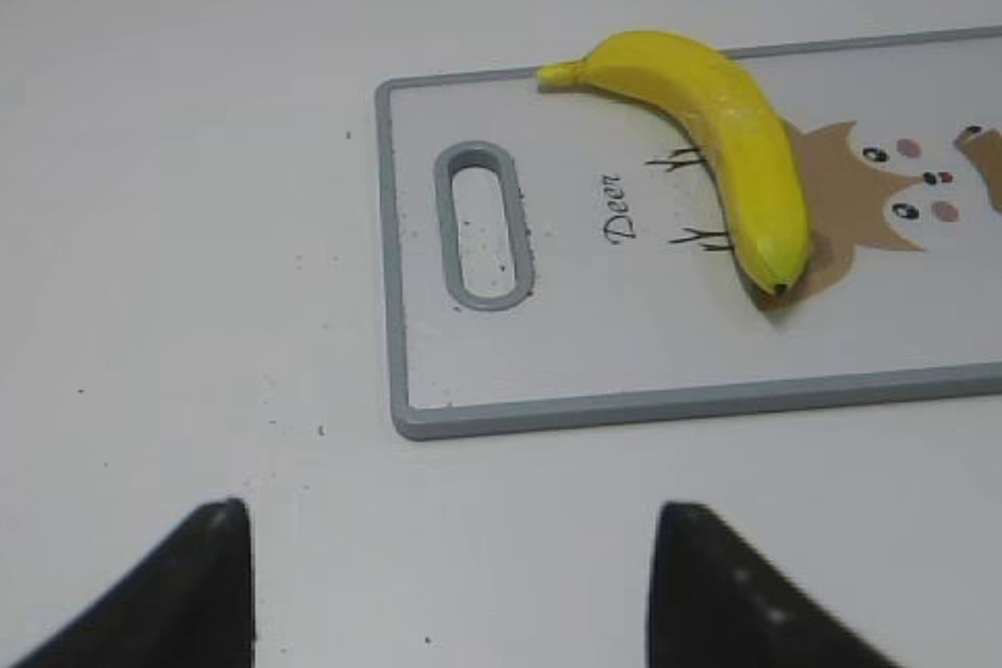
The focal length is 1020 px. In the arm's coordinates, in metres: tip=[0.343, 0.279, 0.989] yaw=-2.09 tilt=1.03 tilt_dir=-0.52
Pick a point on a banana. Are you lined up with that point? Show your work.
Banana: pixel (671, 73)
Where the gripper would land if lowered straight down: below the picture
Error right in the picture ~ 0.111 m
Error up in the picture ~ 0.347 m
Picture right, in the arm's axes = (cos(yaw), sin(yaw)) = (cos(-2.09), sin(-2.09)) = (-0.496, -0.868)
Picture up, in the arm's axes = (-sin(yaw), cos(yaw)) = (0.868, -0.496)
Move = error right * picture right + error up * picture up = 0.111 * (-0.496, -0.868) + 0.347 * (0.868, -0.496) = (0.246, -0.268) m
New position = tip + move = (0.343, 0.279) + (0.246, -0.268) = (0.589, 0.011) m
Length of the move = sqrt(0.246**2 + (-0.268)**2) = 0.364 m
Lined up (within 0.02 m)? 0.364 >= 0.02, so no
